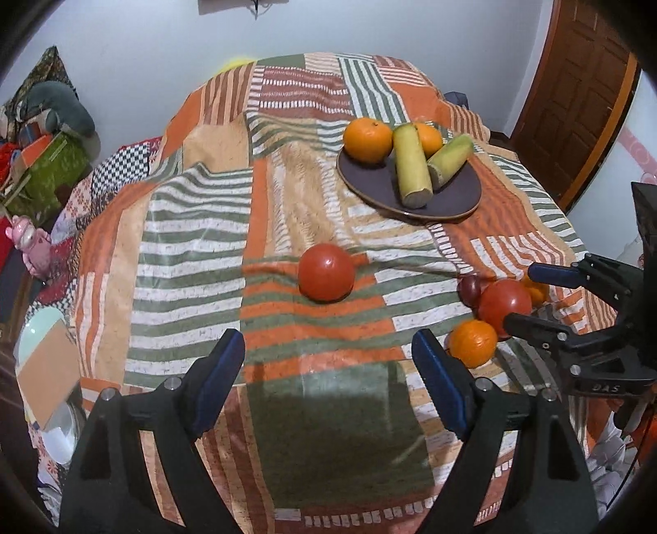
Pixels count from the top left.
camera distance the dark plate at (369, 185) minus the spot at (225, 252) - 2.3 inches
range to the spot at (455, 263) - 8.2 inches
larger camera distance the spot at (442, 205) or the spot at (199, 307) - the spot at (442, 205)
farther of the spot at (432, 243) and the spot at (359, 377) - the spot at (432, 243)
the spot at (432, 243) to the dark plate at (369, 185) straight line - 4.0 inches
